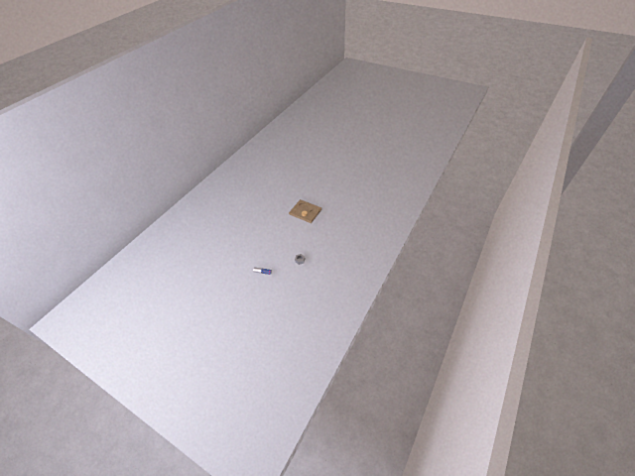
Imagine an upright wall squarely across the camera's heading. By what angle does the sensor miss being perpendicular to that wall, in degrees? 40°
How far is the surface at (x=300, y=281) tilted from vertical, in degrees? 90°
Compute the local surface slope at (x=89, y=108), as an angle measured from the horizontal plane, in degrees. 90°
